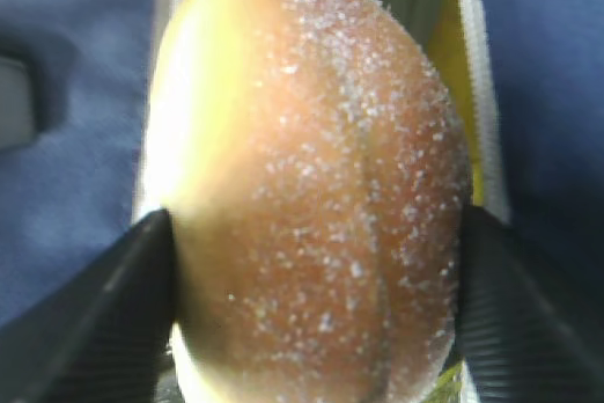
I want to know the distance between the gripper fingertips and the bread at [307, 187]. Measure in centimetres. Round it. Return JSON. Answer: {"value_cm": 3}
